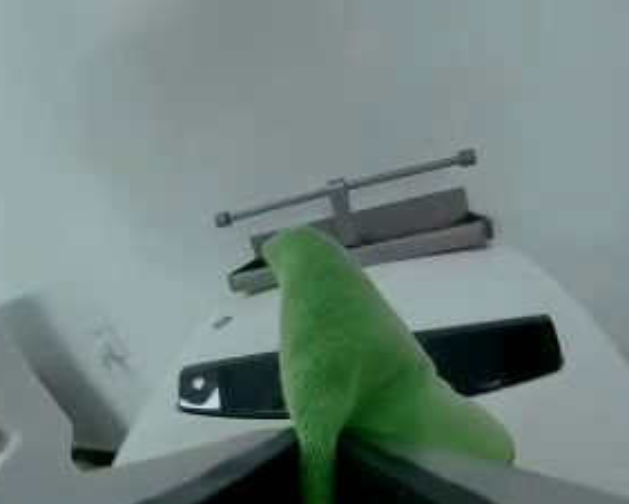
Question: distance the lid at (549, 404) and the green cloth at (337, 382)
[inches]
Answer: about 6.4 inches

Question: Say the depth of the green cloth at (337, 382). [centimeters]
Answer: about 10.0 centimeters

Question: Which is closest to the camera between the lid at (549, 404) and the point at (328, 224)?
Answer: the lid at (549, 404)

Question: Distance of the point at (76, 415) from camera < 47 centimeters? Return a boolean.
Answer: false

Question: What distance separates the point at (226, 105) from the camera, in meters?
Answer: about 0.394 meters

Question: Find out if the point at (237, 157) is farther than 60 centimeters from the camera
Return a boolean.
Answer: false

